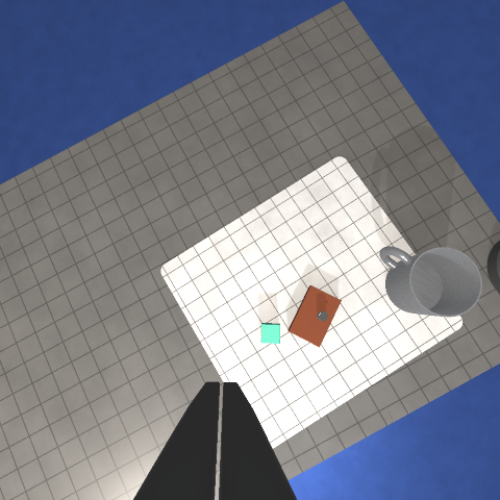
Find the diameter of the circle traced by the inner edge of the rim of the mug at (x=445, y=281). 2.7 inches
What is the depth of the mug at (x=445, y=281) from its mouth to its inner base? 2.9 inches
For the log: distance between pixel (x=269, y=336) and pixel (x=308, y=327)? 2.0 inches
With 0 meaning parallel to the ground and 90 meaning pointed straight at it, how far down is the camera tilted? 81 degrees
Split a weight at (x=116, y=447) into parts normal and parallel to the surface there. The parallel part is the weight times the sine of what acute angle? 0 degrees
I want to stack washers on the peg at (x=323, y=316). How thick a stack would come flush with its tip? 0.5 inches
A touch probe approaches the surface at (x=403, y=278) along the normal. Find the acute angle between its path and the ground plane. 1 degree
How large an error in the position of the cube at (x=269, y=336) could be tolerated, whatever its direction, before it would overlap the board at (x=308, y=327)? 0.4 inches
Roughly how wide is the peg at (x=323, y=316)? 0.4 inches
